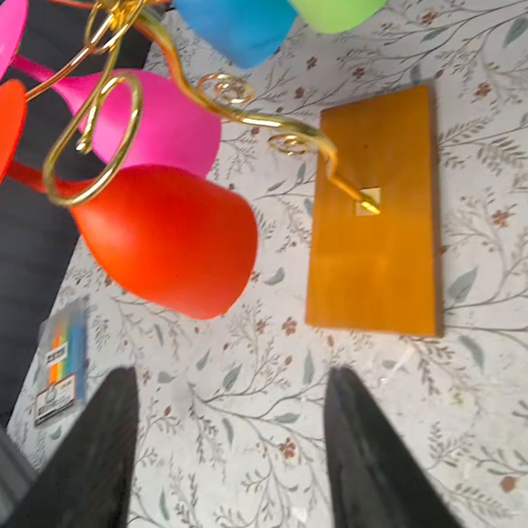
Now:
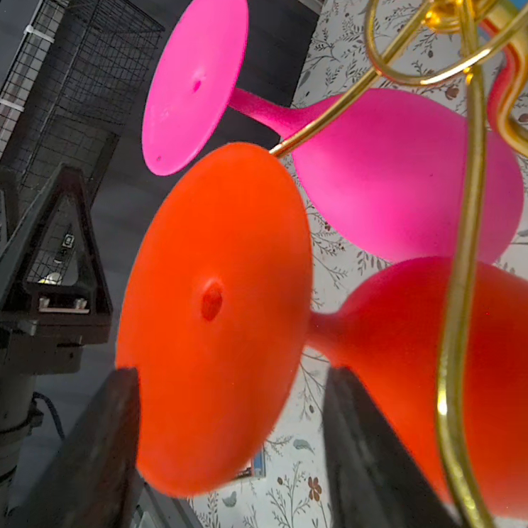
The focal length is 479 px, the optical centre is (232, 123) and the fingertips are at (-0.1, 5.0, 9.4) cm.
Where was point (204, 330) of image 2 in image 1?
out of view
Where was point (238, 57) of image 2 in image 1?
[17, 38]
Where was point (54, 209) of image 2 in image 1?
out of view
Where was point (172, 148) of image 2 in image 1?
out of view
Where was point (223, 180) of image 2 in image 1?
out of view
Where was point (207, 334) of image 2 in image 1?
out of view
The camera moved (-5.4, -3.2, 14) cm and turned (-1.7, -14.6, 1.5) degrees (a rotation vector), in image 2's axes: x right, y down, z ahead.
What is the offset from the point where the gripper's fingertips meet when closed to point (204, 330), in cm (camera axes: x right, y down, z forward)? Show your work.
In image 1: out of view, so can't triangulate
Estimated depth ≈ 11.7 cm
Right of the camera ≈ -0.7 cm
Down from the camera ≈ 4.8 cm
Offset = (right, down, depth) - fingertips = (-0.7, 4.8, 11.7) - (-0.1, 5.0, 9.4) = (-0.6, -0.2, 2.3) cm
Would the fingertips close on that exact spot? no
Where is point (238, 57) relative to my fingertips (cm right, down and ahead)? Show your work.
In image 1: (17, 38)
Lens distortion: small
Without the rotation = (17, 38) rotated by (1.7, 14.6, -1.5) degrees = (148, 34)
Shift in x = 148 - 238 = -90 px
Pixels from centre = 148 - 232 = -84 px
Depth = (focal length × move right - pixels from centre × move ahead) / shift = (479 × (-5.4) - (-84) × 14) / (-90) = (-2586.6 - (-1176)) / (-90) = -1410.6 / (-90) = 15.7 cm
Right of the camera ≈ 0.2 cm
Down from the camera ≈ -2.0 cm
Offset = (right, down, depth) - fingertips = (0.2, -2.0, 15.7) - (-0.1, 5.0, 9.4) = (0.3, -7.0, 6.3) cm
Would the fingertips close on that exact spot? no
